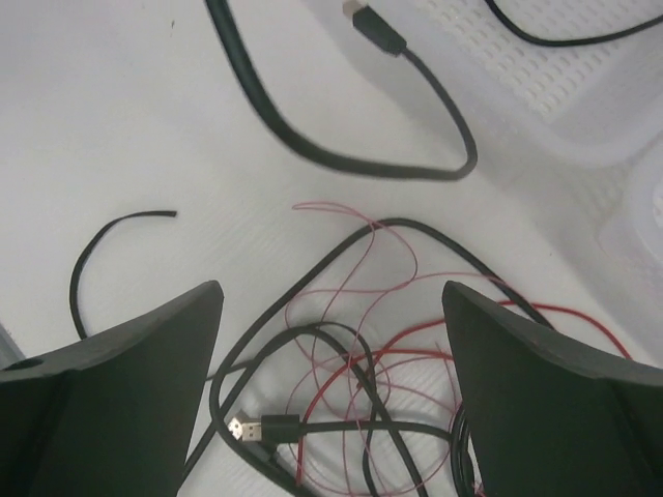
From the spot at [179, 320], how far is the USB plug at pixel [243, 428]? Answer in a sentence. Answer: The distance separating the spot at [179, 320] and the USB plug at pixel [243, 428] is roughly 20.2 centimetres.
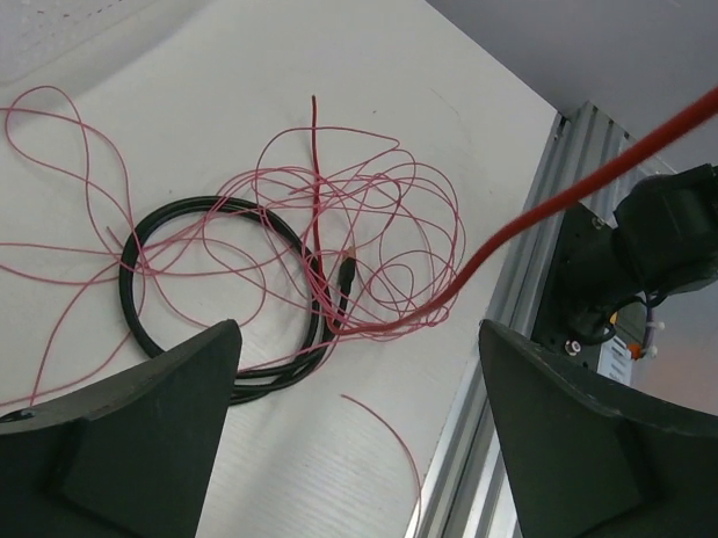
From the spot at [691, 390], how far is the coil at pixel [136, 298]? Answer in a sentence. Answer: The distance separating the spot at [691, 390] and the coil at pixel [136, 298] is roughly 53.4 centimetres.
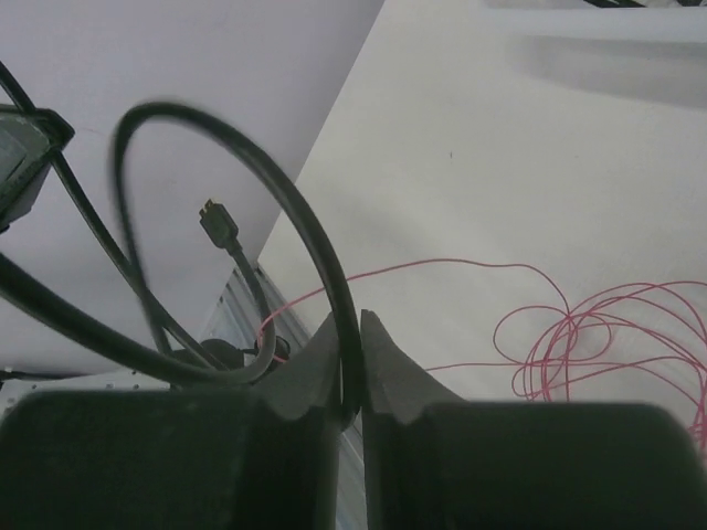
From the spot at [563, 101], how far is the spot at [188, 466]? Answer in a sentence. Answer: The distance separating the spot at [563, 101] and the spot at [188, 466] is roughly 42.6 centimetres.
